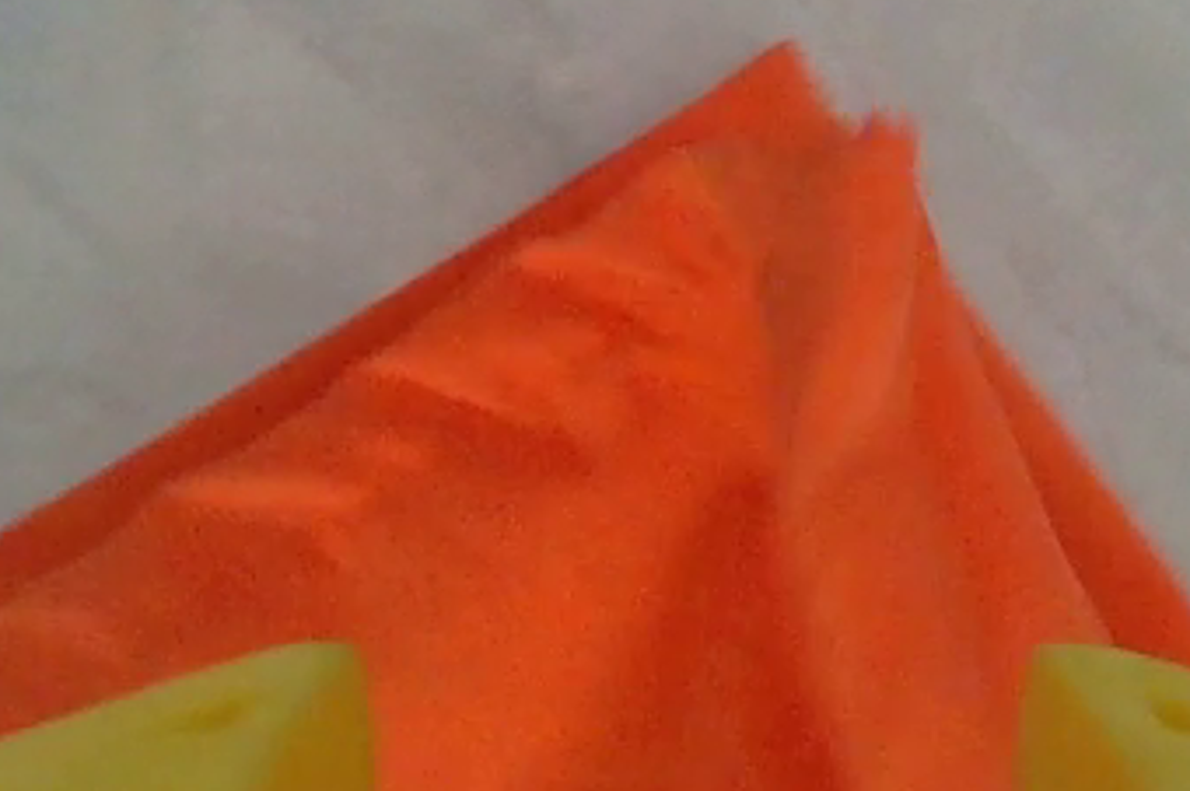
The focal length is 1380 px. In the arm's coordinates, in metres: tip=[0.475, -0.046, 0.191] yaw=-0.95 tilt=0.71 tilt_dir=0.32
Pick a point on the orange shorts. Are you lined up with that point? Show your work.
Orange shorts: pixel (705, 477)
Going straight down, the gripper lands at: (475, 594)
Gap right in the image ≈ 0.040 m
Gap up in the image ≈ 0.020 m
Image right, in the arm's axes = (cos(yaw), sin(yaw)) = (cos(-0.95), sin(-0.95)) = (0.582, -0.813)
Image up, in the arm's axes = (-sin(yaw), cos(yaw)) = (0.813, 0.582)
Move = gap right · image right + gap up · image up = 0.040 · (0.582, -0.813) + 0.020 · (0.813, 0.582) = (0.040, -0.021) m
Goal = tip + move = (0.475, -0.046) + (0.040, -0.021) = (0.515, -0.067) m
Distance to move = √(0.040² + (-0.021)²) = 0.045 m
Lined up (within 0.02 m)? 0.045 ≥ 0.02, so no
